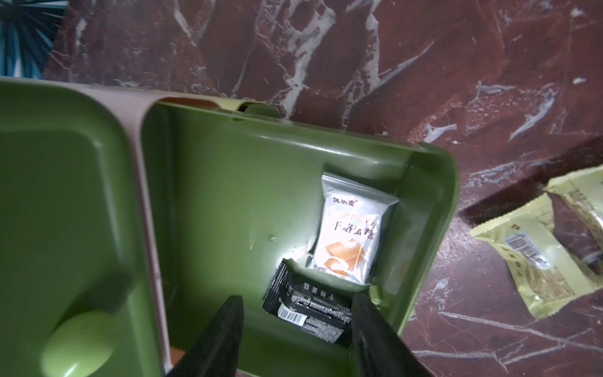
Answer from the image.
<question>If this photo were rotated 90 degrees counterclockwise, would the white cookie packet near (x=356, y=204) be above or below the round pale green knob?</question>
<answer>above</answer>
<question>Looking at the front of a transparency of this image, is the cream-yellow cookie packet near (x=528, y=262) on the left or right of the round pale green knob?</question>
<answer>right</answer>
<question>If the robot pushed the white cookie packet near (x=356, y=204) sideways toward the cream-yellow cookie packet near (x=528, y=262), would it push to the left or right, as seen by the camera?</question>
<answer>right</answer>
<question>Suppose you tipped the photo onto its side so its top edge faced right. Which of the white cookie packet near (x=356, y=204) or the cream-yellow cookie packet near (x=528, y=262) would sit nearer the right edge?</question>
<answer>the white cookie packet</answer>
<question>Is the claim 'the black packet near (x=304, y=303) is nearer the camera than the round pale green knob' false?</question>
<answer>yes</answer>
